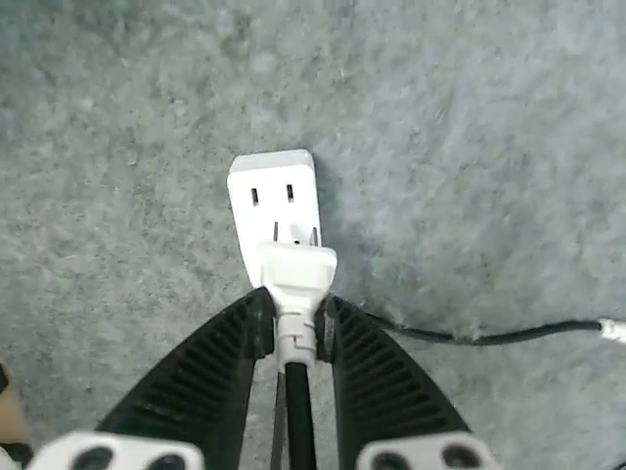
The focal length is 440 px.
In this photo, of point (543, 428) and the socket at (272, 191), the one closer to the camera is the socket at (272, 191).
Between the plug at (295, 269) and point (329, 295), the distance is 1.3 centimeters.
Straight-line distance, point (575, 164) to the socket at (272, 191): 12.0 centimeters.
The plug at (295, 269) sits 13.2 centimeters from the camera.
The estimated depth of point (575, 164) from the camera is 17.5 centimeters.
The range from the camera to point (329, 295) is 13.5 centimeters.
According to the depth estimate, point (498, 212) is 18.1 centimeters from the camera.
